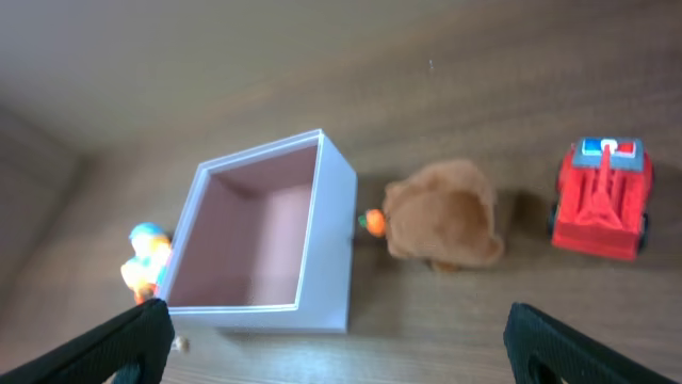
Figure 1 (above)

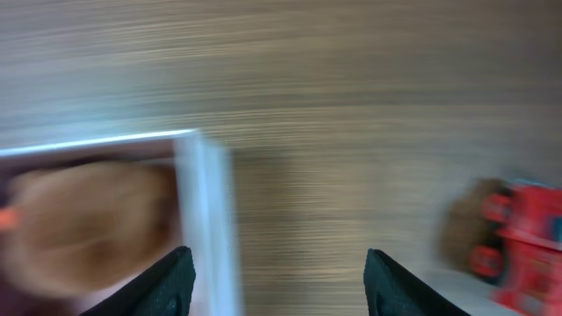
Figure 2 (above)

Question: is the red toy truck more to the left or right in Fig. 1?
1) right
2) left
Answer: 1) right

